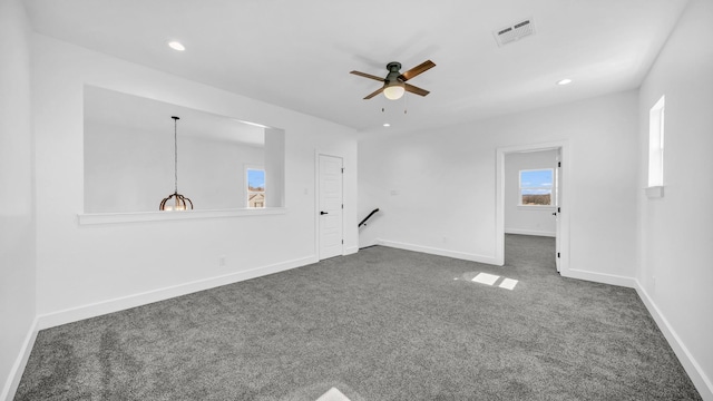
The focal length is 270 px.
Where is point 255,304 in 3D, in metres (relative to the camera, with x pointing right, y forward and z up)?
(-1.15, 3.05, -1.19)

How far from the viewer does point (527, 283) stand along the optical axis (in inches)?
148

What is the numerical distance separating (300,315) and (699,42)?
12.5 ft

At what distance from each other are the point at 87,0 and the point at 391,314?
12.2 feet

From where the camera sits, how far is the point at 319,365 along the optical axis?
6.39ft

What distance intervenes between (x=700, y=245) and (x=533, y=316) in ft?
4.57

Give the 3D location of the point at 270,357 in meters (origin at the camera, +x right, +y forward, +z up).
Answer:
(-0.67, 2.05, -1.21)

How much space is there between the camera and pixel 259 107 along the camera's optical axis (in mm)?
4090

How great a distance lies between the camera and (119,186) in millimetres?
5812

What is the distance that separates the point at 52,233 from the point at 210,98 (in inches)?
85.7

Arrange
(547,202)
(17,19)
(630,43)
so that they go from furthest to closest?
(547,202) > (630,43) > (17,19)

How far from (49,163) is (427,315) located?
394 centimetres

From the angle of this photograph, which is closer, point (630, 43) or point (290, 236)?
point (630, 43)

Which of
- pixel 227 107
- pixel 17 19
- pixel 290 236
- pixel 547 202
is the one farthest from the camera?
pixel 547 202

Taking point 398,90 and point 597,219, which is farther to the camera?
point 597,219

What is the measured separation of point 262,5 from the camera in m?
2.04

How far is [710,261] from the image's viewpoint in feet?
5.33

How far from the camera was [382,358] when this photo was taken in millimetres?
2041

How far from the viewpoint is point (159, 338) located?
2.33 meters

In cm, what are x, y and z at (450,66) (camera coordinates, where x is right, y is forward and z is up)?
(105, 296, 149)

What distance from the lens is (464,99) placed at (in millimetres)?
3980

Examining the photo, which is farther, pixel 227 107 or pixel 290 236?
pixel 290 236

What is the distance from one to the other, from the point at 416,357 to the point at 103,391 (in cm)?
210
